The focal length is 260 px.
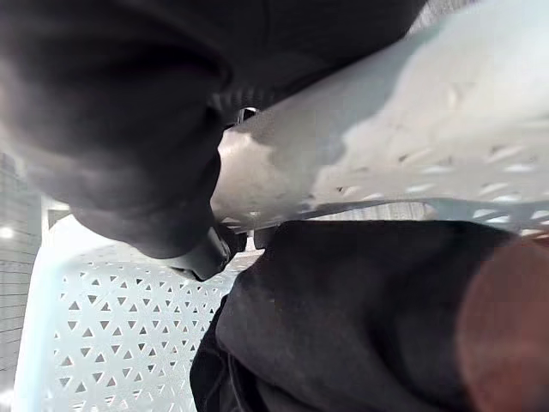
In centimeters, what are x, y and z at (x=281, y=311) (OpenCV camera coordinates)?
(0.5, 3.4, 9.1)

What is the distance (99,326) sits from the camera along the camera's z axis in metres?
0.180

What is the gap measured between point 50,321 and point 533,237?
10.03 inches

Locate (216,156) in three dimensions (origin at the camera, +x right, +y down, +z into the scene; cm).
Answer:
(-1.4, -1.6, 6.9)

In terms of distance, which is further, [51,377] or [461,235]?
[51,377]

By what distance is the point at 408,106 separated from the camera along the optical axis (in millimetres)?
56

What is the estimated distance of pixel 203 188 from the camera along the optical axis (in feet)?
0.226

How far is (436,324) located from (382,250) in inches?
1.00

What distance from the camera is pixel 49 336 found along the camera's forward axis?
156mm

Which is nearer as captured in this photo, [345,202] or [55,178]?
[55,178]

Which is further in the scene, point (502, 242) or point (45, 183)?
point (502, 242)

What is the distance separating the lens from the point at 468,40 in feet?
0.158

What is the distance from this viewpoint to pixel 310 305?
8.6 cm

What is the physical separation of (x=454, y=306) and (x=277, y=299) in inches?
2.08

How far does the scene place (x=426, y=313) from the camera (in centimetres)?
7.2

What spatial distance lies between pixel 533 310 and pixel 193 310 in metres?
0.228

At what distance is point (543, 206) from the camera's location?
0.083 meters

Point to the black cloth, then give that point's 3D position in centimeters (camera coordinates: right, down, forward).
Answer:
(342, 318), at (2.3, 3.1, 7.9)
